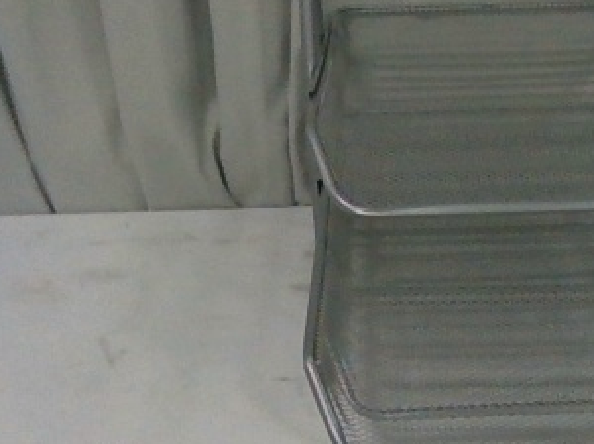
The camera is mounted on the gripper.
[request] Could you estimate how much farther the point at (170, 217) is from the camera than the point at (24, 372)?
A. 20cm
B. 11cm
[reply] A
